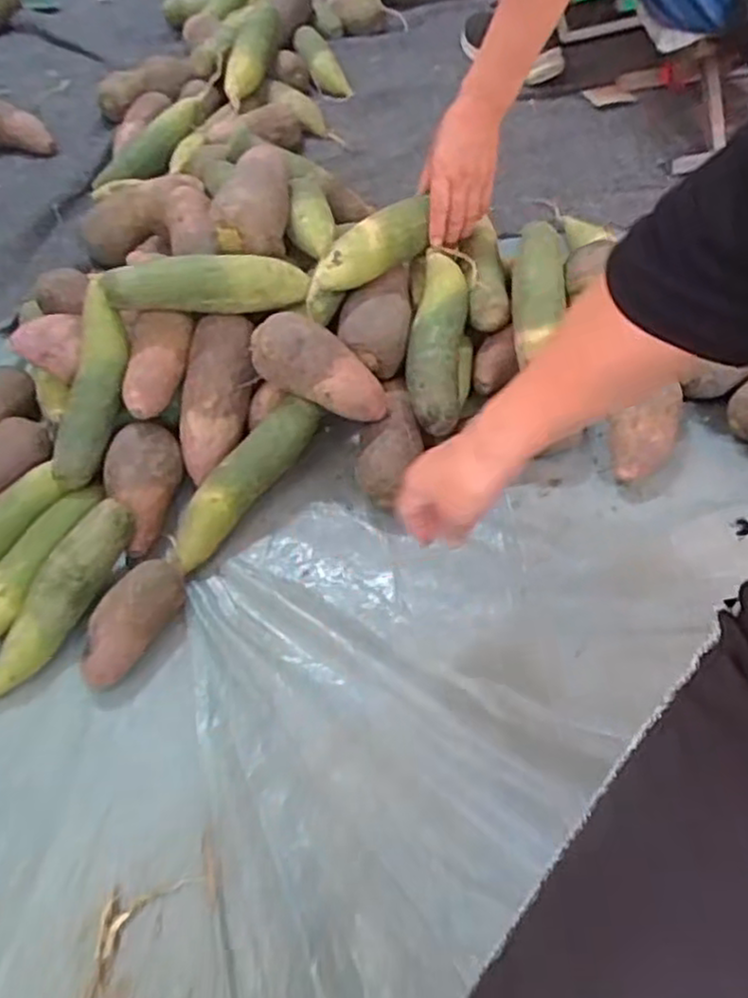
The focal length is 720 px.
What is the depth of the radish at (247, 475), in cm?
74.0
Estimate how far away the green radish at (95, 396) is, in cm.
74.5
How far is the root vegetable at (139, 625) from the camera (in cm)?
67.7
